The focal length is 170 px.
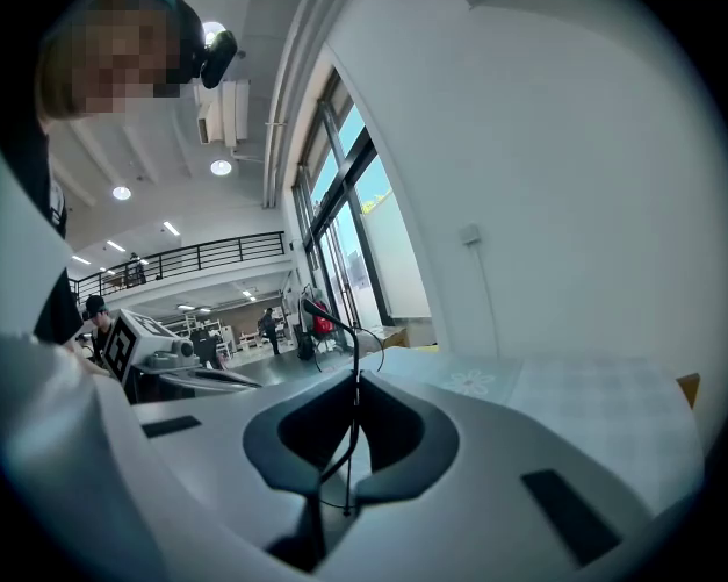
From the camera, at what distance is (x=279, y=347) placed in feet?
14.998

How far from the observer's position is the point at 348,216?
2324mm

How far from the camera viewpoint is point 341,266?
2788 millimetres

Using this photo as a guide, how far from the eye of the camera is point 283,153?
328.7 centimetres

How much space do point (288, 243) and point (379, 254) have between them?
365.8 centimetres

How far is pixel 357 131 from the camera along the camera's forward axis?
183.8 centimetres

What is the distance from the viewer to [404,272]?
171.9cm

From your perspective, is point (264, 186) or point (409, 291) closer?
point (409, 291)

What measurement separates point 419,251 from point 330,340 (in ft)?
9.132

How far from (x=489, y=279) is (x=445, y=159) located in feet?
2.152

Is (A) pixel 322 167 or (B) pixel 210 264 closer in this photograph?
(A) pixel 322 167

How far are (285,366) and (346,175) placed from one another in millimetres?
3703

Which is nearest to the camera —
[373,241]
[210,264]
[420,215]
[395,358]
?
[395,358]

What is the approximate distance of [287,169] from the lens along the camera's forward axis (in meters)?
3.570

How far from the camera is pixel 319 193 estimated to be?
10.730 ft

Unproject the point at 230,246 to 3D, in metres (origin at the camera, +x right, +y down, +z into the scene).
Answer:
(-3.787, -1.236, 4.158)

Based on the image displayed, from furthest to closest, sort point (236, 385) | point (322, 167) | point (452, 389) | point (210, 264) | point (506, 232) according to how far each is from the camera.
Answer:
1. point (210, 264)
2. point (322, 167)
3. point (506, 232)
4. point (452, 389)
5. point (236, 385)

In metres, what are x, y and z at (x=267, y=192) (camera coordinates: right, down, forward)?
(-2.854, -2.921, 4.365)

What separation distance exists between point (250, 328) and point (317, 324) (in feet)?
9.928

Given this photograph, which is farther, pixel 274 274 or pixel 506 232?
pixel 274 274

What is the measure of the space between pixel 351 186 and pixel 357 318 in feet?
6.274

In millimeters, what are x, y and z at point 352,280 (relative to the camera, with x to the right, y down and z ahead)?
(-175, -157, 2616)

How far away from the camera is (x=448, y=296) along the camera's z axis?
956 millimetres
